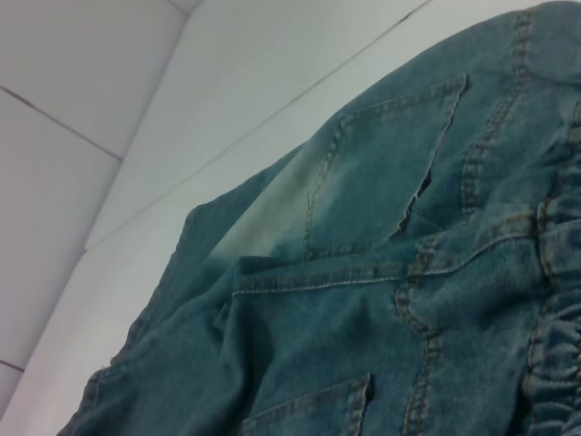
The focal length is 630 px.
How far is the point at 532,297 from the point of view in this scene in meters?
0.254

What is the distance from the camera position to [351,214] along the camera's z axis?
396 mm

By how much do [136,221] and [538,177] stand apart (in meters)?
0.664

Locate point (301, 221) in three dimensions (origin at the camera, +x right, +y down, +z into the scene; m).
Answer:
(0.008, 0.002, 0.441)

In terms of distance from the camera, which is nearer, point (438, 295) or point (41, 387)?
point (438, 295)

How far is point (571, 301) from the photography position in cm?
24.1

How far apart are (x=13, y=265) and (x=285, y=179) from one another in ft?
2.160

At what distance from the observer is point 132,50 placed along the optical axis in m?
1.197

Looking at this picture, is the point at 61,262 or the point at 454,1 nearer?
the point at 454,1

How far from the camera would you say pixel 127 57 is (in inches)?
46.70

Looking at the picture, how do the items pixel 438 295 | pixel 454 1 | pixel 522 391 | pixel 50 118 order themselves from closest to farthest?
pixel 522 391 → pixel 438 295 → pixel 454 1 → pixel 50 118

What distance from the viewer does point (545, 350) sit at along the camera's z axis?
24.1cm

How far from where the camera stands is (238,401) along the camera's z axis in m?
0.383

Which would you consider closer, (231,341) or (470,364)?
(470,364)

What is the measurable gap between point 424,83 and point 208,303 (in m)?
0.206

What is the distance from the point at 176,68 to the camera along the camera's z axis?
1.168 m

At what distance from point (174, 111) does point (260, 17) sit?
0.743ft

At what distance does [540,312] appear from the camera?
24.9 cm

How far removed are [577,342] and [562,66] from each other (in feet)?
0.468

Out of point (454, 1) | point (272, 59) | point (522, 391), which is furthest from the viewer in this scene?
point (272, 59)

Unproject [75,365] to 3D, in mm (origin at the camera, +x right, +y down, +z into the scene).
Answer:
(-251, 172, 748)

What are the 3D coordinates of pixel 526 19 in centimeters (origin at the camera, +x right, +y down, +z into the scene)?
(12.7, -10.7, 33.9)

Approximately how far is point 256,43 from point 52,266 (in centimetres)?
48.7
